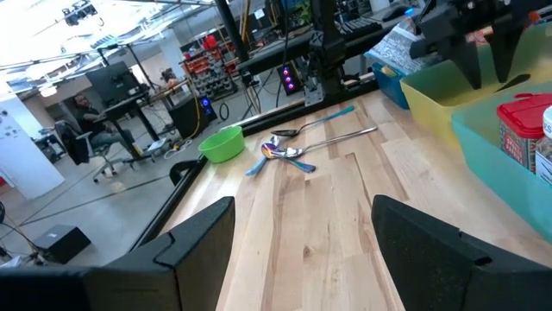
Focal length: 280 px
How far into the scene is the spot at pixel (172, 253), counting from the camera?
Options: 106 mm | 63 mm

63 mm

the camera and the spot at pixel (77, 17) more than 10000 mm apart?
Options: No | Yes

No

Of the two, the spot at pixel (96, 19) and the spot at pixel (356, 118), which one is farther back?
Options: the spot at pixel (96, 19) | the spot at pixel (356, 118)

the spot at pixel (96, 19)

What's the camera's distance to the spot at pixel (324, 22)?
Options: 1016 mm | 381 mm | 622 mm

622 mm

